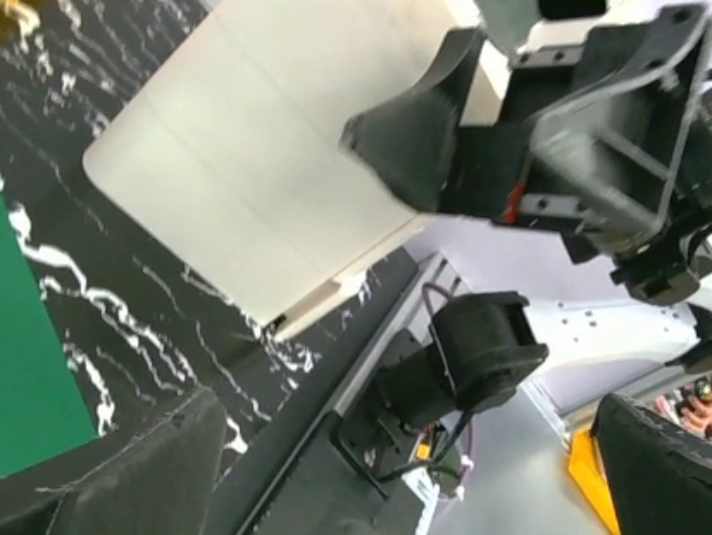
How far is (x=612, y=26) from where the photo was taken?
1.040 feet

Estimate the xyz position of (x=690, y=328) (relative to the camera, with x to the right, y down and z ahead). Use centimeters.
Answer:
(30.7, 5.6, 58.7)

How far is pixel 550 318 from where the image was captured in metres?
0.543

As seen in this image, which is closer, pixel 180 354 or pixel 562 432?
pixel 180 354

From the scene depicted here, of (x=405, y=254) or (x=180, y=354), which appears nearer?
(x=180, y=354)

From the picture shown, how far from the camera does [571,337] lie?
1.778ft

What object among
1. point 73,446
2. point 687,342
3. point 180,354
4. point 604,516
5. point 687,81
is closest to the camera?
point 687,81

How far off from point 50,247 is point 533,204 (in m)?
0.298

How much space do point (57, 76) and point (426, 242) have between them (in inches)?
19.01

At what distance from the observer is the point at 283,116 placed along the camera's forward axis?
441mm

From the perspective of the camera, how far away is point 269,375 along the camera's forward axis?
0.519 meters

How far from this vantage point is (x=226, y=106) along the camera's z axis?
0.444m

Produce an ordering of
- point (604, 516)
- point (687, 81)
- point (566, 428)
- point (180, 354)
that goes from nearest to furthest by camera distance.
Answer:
point (687, 81) → point (180, 354) → point (604, 516) → point (566, 428)

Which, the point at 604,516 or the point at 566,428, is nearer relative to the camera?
the point at 604,516

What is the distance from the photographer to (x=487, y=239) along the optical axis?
2.823ft

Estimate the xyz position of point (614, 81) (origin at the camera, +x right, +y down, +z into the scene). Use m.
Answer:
(0.101, -0.072, 0.257)

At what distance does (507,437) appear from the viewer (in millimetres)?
749

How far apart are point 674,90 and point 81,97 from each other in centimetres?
43.0

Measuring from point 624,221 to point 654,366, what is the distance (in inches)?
25.65

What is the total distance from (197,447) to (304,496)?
1.195 ft

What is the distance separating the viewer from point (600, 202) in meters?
0.256

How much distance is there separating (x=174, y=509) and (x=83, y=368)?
314 millimetres

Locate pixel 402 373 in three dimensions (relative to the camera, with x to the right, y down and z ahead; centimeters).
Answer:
(4.1, 9.2, 57.6)
